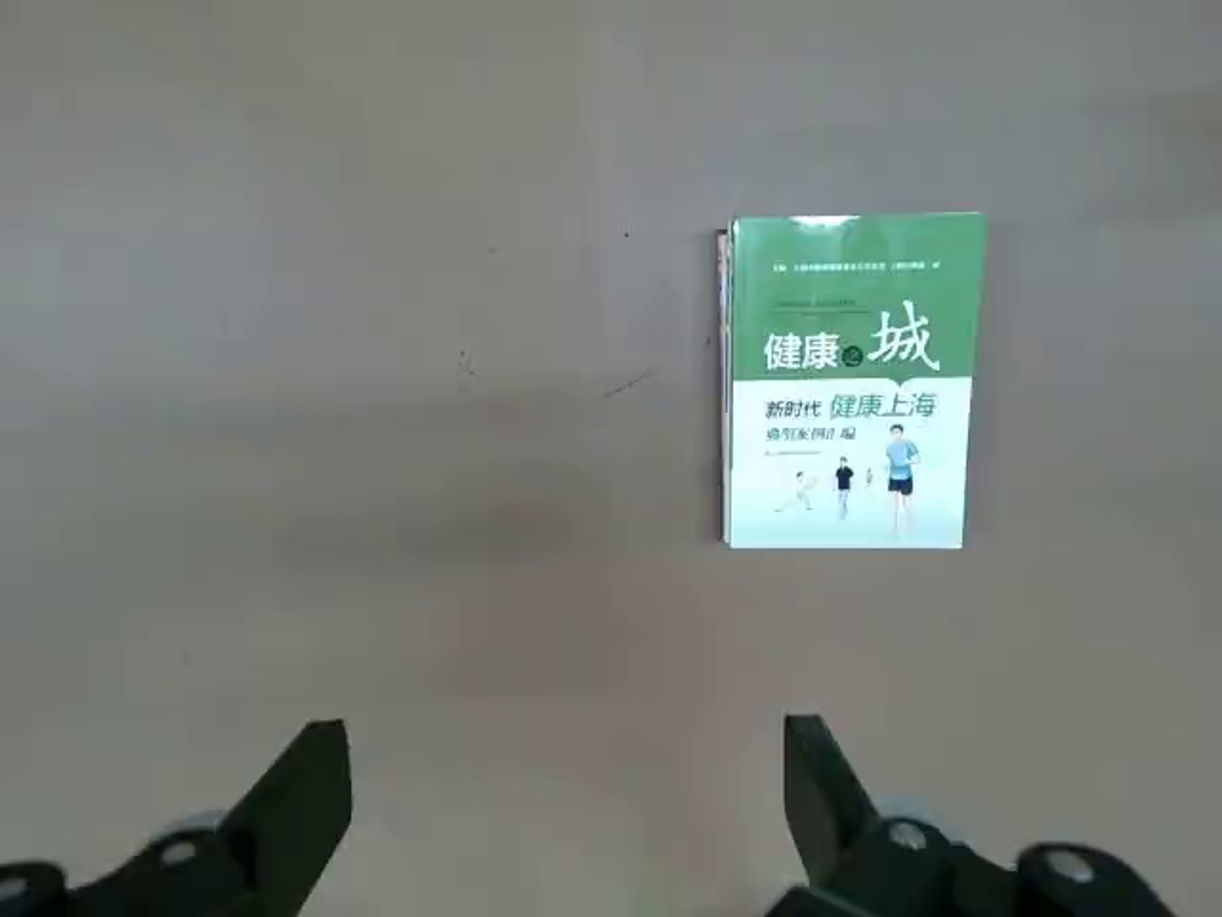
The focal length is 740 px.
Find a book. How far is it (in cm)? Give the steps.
Location: (850, 314)
Endpoints: (851, 216), (851, 547)
Size in pixels = 547 - 216 = 331 px
Actual size ≈ 23.8 cm
Depth = focal length · actual size / size in pixels = 740 · 23.8 / 331 = 53.2 cm
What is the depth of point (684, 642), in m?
0.617
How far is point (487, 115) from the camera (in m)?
0.542
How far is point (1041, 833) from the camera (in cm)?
64.1
